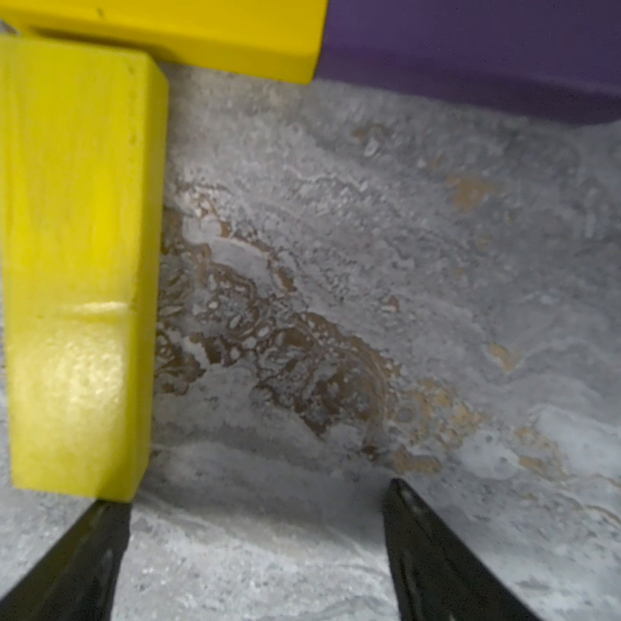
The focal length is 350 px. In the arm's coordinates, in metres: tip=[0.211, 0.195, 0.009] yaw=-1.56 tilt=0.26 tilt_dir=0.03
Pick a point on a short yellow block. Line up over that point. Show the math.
Short yellow block: at (165, 32)
Going straight down, the gripper lands at: (262, 492)
Error right in the image: about -0.018 m
Error up in the image: about 0.100 m
Image right, in the arm's axes = (cos(yaw), sin(yaw)) = (cos(-1.56), sin(-1.56)) = (0.011, -1.000)
Image up, in the arm's axes = (-sin(yaw), cos(yaw)) = (1.000, 0.011)
Move = error right * image right + error up * image up = -0.018 * (0.011, -1.000) + 0.100 * (1.000, 0.011) = (0.100, 0.019) m
Goal = tip + move = (0.211, 0.195) + (0.100, 0.019) = (0.311, 0.214) m
Length of the move = sqrt(0.100^2 + 0.019^2) = 0.102 m
Lined up before the move (within 0.02 m)? 0.102 >= 0.02, so no
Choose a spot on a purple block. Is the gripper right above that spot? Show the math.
Purple block: at (494, 47)
Going straight down, the gripper lands at: (262, 492)
Error right in the image: about 0.039 m
Error up in the image: about 0.097 m
Image right, in the arm's axes = (cos(yaw), sin(yaw)) = (cos(-1.56), sin(-1.56)) = (0.011, -1.000)
Image up, in the arm's axes = (-sin(yaw), cos(yaw)) = (1.000, 0.011)
Move = error right * image right + error up * image up = 0.039 * (0.011, -1.000) + 0.097 * (1.000, 0.011) = (0.097, -0.038) m
Goal = tip + move = (0.211, 0.195) + (0.097, -0.038) = (0.308, 0.157) m
Length of the move = sqrt(0.097^2 + (-0.038)^2) = 0.104 m
Lined up (within 0.02 m)? 0.104 >= 0.02, so no
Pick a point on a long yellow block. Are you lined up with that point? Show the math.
Long yellow block: at (76, 258)
Going straight down, the gripper lands at: (262, 492)
Error right in the image: about -0.038 m
Error up in the image: about 0.062 m
Image right, in the arm's axes = (cos(yaw), sin(yaw)) = (cos(-1.56), sin(-1.56)) = (0.011, -1.000)
Image up, in the arm's axes = (-sin(yaw), cos(yaw)) = (1.000, 0.011)
Move = error right * image right + error up * image up = -0.038 * (0.011, -1.000) + 0.062 * (1.000, 0.011) = (0.062, 0.039) m
Goal = tip + move = (0.211, 0.195) + (0.062, 0.039) = (0.273, 0.234) m
Length of the move = sqrt(0.062^2 + 0.039^2) = 0.073 m
Lined up (within 0.02 m)? 0.073 >= 0.02, so no
